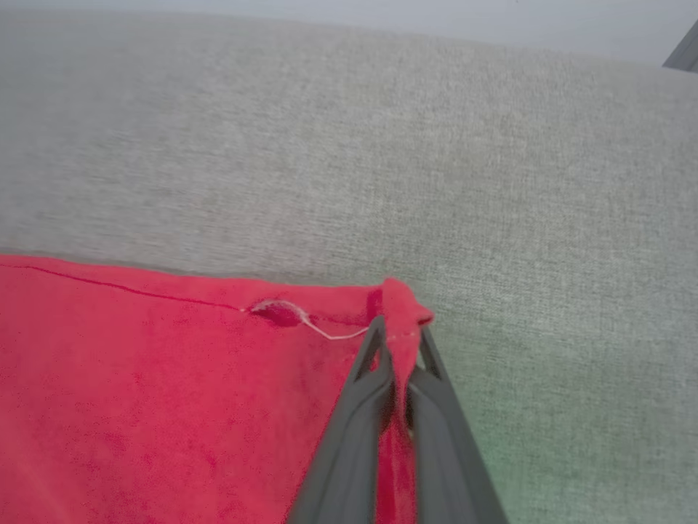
Input: Do you think point x=259, y=395 or point x=695, y=204 is closer to the camera?
Output: point x=259, y=395
Input: Compute the depth of point x=129, y=142 in camera coordinates.
Output: 188 millimetres
Input: is the camera less than 85 millimetres away from point x=636, y=494
Output: nope
Input: distance point x=636, y=494 and point x=259, y=395
Output: 139 millimetres
Input: distance point x=129, y=142 and point x=594, y=157
Output: 231 millimetres
Input: Looking at this photo, is point x=78, y=102 or point x=594, y=157 farther from where the picture was taken?
Output: point x=78, y=102
